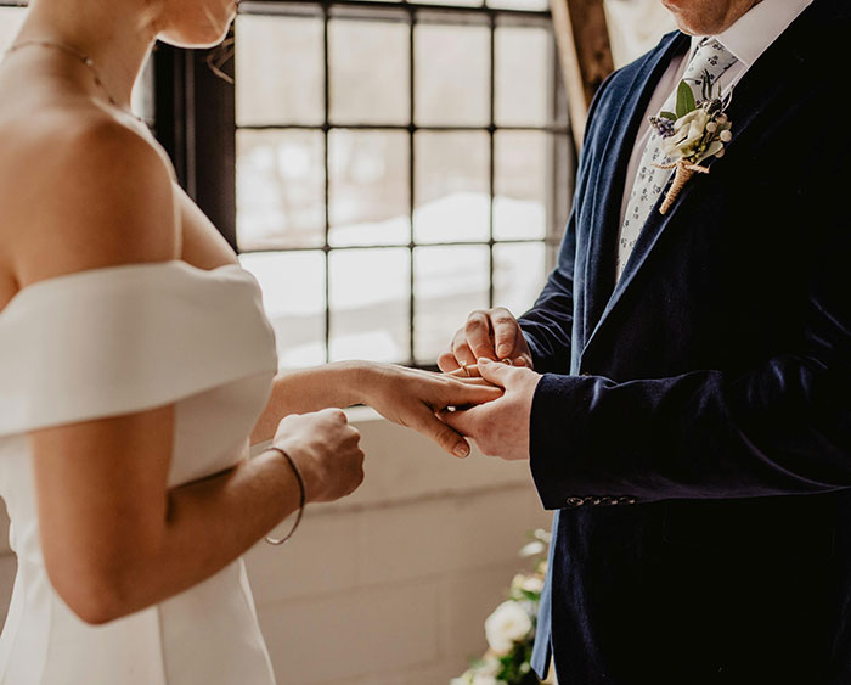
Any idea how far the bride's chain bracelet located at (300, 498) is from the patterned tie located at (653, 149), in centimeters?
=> 58.9 cm
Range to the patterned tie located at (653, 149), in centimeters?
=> 159.0 cm
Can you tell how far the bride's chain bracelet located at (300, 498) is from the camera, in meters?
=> 1.226 m
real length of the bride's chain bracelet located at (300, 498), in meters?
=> 0.065 m
